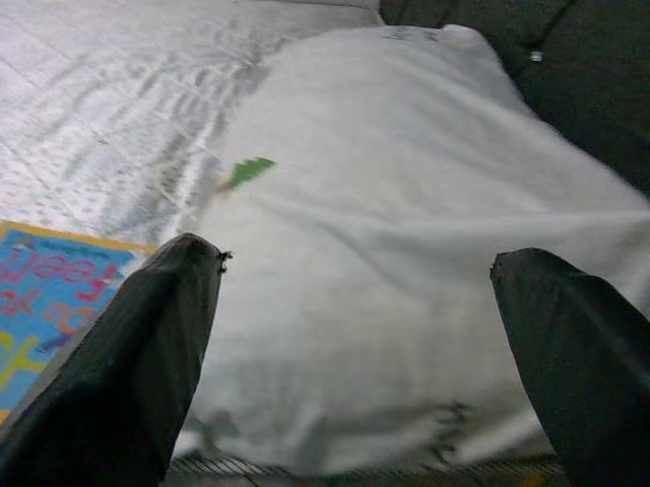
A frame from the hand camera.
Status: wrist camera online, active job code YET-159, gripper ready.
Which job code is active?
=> YET-159
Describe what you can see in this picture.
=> Two dark gripper fingers reach over a large white pillow-like item, with a colorful book or booklet on the left and dark padded upholstery at the upper right.
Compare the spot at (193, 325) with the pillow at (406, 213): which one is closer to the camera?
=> spot at (193, 325)
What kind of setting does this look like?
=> It looks like a bed or similar soft furniture, with pale quilted fabric and a dark padded back.
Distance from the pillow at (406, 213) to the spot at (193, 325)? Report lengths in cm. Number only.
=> 17.3
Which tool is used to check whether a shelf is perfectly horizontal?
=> A spirit level
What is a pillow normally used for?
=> It is normally used to support the head while resting or sleeping.
